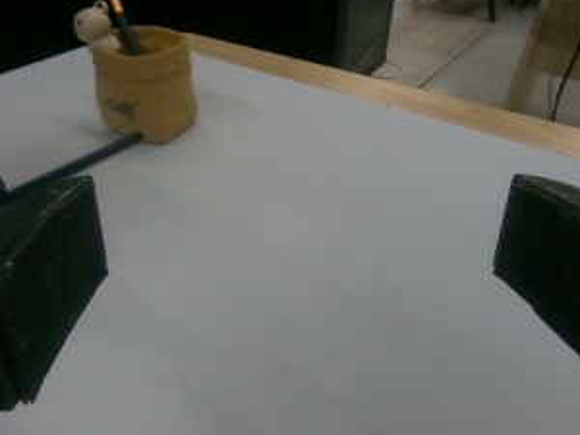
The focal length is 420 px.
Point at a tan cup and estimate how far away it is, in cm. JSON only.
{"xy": [144, 89], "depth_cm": 32.7}
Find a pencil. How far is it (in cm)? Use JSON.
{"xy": [126, 33], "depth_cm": 34.6}
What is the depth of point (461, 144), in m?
0.35
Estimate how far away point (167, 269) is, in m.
0.25
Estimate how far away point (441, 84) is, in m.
2.11
